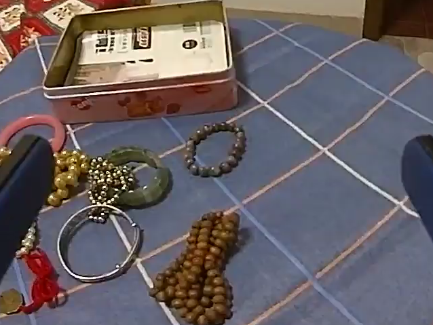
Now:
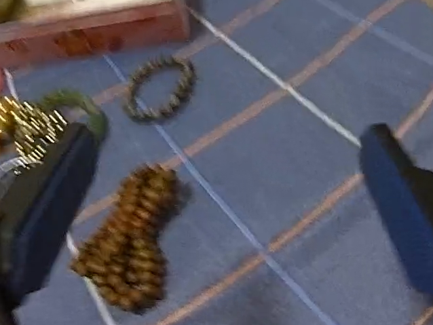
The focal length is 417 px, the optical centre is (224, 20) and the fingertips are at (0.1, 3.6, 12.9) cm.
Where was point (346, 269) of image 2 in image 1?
[377, 290]
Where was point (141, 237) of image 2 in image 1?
[213, 268]
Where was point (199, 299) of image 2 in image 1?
[261, 316]
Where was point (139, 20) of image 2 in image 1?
[196, 89]
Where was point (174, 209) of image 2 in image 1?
[236, 247]
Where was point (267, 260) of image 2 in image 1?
[314, 285]
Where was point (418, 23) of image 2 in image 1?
[431, 96]
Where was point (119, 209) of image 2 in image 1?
[194, 246]
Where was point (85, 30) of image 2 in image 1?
[147, 95]
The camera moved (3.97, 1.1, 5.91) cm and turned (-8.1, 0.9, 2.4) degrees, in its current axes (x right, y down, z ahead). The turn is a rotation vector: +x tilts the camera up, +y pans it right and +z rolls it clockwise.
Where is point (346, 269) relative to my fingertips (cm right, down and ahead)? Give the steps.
Match in image 1: (377, 290)
Lens distortion: too large to triangulate
Estimated depth ≈ 18.0 cm
Right of the camera ≈ 6.3 cm
Down from the camera ≈ 12.8 cm
Offset = (right, down, depth) - fingertips = (6.3, 12.8, 18.0) - (0.1, 3.6, 12.9) = (6.2, 9.2, 5.1) cm
Between the fingers? no
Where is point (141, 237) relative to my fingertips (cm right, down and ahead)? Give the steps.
Match in image 1: (213, 268)
Lens distortion: too large to triangulate
Estimated depth ≈ 19.9 cm
Right of the camera ≈ -4.5 cm
Down from the camera ≈ 11.6 cm
Offset = (right, down, depth) - fingertips = (-4.5, 11.6, 19.9) - (0.1, 3.6, 12.9) = (-4.6, 8.0, 7.0) cm
Between the fingers? no
